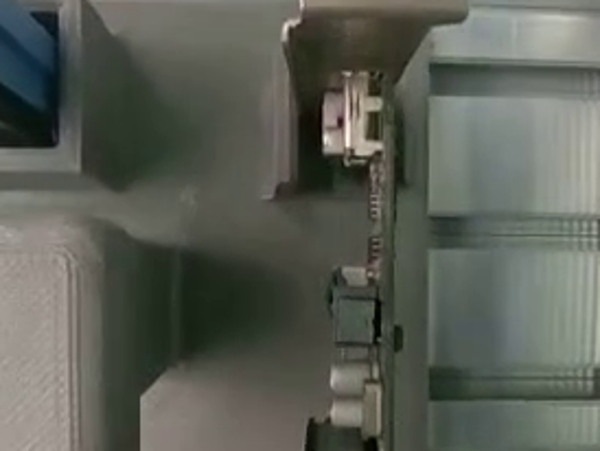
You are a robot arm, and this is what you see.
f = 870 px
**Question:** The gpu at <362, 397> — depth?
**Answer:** 14.4 centimetres, roughly.

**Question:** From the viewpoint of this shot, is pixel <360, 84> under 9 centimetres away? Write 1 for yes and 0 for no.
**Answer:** 0

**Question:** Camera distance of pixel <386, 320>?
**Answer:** About 14.1 centimetres from the camera.

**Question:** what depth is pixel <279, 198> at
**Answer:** 21.7 centimetres, roughly.

